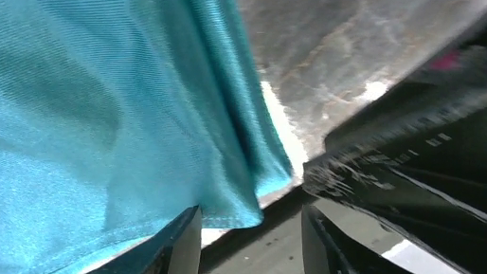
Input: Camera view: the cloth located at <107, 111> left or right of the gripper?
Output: left
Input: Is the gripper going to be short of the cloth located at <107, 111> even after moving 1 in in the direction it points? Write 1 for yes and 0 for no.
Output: 0
